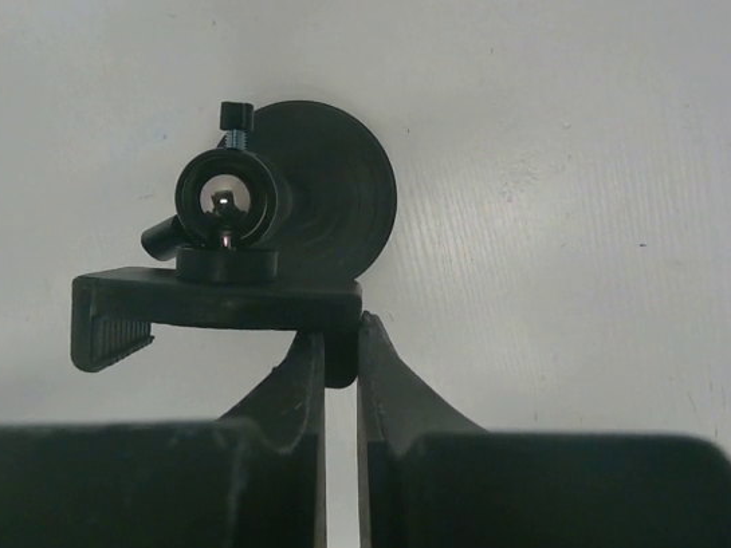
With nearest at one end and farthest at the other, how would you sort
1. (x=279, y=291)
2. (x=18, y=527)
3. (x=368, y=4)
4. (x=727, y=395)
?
1. (x=18, y=527)
2. (x=279, y=291)
3. (x=368, y=4)
4. (x=727, y=395)

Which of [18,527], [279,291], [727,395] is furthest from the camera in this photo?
[727,395]

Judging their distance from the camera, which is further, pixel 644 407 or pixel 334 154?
pixel 644 407

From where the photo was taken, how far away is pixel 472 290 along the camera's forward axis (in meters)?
0.31

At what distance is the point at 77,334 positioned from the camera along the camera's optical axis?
125mm

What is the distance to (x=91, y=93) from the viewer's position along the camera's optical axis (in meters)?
0.30

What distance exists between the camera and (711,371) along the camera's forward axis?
32.0 cm

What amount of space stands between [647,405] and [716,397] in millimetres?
42

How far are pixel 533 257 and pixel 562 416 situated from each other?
99 mm

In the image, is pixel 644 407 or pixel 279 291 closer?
pixel 279 291

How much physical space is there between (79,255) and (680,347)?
366mm

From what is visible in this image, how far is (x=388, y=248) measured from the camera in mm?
310

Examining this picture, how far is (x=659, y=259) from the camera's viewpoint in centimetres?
31.2

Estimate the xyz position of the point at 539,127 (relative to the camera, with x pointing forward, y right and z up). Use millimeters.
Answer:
(303, 100, 84)

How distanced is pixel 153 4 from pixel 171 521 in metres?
0.33

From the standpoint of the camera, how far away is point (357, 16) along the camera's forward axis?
0.969 feet

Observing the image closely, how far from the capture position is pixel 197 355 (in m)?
0.32

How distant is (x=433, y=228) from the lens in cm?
30.9

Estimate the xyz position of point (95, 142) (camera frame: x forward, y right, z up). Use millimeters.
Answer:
(302, -160, 78)

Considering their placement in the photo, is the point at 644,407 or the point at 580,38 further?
the point at 644,407

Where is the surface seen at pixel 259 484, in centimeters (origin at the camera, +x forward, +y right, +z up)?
(4.2, -0.9, -1.7)

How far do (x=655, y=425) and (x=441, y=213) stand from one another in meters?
0.18

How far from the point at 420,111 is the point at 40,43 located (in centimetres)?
22.6
